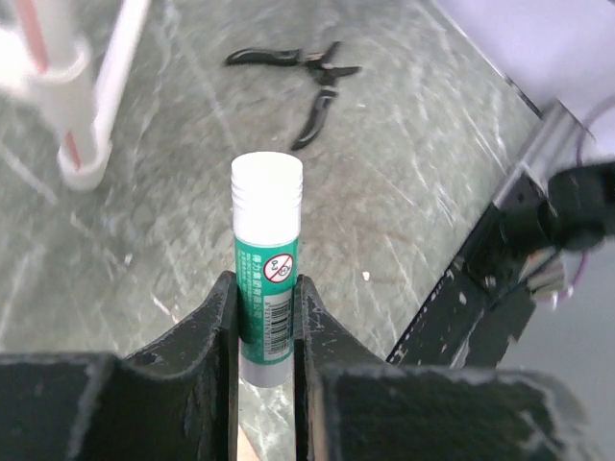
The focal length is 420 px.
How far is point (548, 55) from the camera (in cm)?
64.3
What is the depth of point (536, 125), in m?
0.645
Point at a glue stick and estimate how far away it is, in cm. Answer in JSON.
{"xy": [266, 172], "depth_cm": 11.0}
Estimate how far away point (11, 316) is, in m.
0.328
